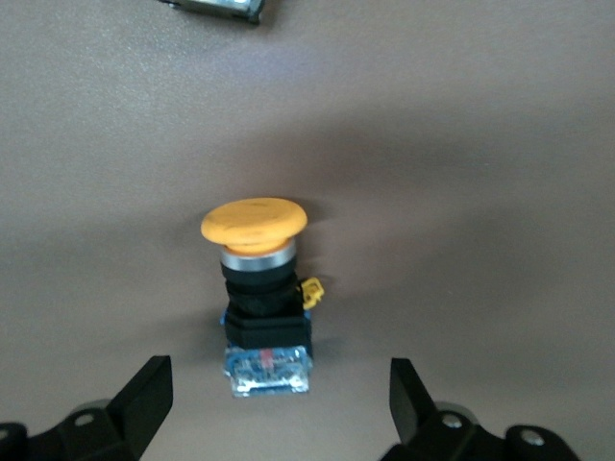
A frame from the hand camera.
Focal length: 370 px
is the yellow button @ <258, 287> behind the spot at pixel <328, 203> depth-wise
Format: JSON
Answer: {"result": false}
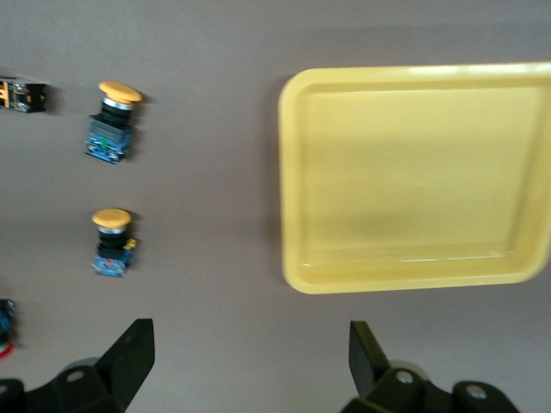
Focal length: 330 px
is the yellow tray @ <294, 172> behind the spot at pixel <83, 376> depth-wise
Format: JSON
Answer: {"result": true}
